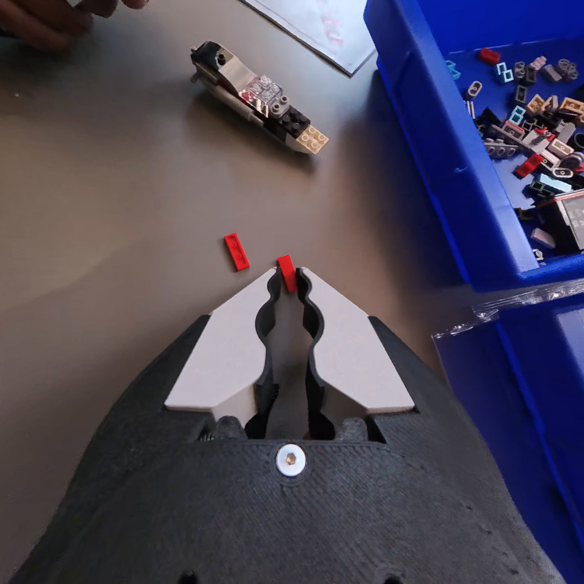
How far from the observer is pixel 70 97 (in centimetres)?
16.8

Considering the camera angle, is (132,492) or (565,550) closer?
(132,492)

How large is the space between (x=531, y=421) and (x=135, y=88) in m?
0.34

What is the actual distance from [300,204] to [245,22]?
16.2 centimetres

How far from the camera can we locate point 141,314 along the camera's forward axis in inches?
5.67

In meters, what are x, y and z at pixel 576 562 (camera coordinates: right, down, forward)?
(0.155, 0.147, 0.133)

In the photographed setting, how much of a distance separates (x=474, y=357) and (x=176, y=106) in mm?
263

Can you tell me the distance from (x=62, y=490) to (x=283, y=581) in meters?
0.15

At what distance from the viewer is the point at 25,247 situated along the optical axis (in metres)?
0.15

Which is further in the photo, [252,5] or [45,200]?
[252,5]

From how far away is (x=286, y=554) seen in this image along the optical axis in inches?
1.55

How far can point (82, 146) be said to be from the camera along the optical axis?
16.2 cm

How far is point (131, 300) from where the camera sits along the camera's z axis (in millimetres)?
145

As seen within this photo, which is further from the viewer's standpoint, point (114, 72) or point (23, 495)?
point (114, 72)

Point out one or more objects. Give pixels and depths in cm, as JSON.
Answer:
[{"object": "small red plate", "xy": [287, 273], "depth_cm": 15.4}, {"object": "blue bin", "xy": [442, 158], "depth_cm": 13.5}, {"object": "instruction sheet", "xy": [319, 31], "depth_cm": 19.7}]

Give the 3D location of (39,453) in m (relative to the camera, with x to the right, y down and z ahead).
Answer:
(-0.130, 0.083, 0.126)

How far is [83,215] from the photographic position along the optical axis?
15.3 cm

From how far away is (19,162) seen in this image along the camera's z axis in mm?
156
